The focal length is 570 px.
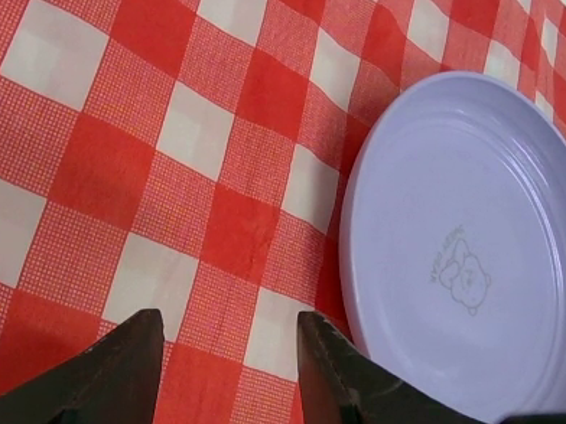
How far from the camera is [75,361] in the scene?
0.10 meters

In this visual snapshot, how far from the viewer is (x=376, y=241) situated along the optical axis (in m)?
0.26

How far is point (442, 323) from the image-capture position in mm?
278

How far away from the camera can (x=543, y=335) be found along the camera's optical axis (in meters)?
0.32

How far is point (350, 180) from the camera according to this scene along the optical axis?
0.795ft

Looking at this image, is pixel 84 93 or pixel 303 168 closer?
pixel 84 93

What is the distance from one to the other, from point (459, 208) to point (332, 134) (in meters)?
0.09

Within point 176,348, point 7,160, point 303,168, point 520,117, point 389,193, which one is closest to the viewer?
point 7,160

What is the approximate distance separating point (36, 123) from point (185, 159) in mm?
54

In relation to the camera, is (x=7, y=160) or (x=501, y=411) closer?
(x=7, y=160)

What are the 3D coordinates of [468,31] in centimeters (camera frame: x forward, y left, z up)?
(34.0, -10.7, 10.4)

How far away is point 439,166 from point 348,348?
0.20 meters

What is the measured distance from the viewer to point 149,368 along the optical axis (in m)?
0.13

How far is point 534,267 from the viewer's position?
1.084 feet

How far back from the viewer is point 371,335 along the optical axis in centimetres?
23.9

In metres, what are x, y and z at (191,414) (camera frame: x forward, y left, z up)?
(0.192, 0.032, -0.071)

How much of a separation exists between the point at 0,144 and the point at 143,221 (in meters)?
0.05

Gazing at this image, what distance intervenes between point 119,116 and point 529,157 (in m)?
0.24

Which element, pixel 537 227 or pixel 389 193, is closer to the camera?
pixel 389 193

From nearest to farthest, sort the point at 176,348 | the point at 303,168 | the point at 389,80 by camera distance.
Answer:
the point at 176,348
the point at 303,168
the point at 389,80

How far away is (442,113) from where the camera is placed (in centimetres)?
30.1

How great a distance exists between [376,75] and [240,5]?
80mm

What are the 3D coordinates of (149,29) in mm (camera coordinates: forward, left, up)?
(218, 51, 69)
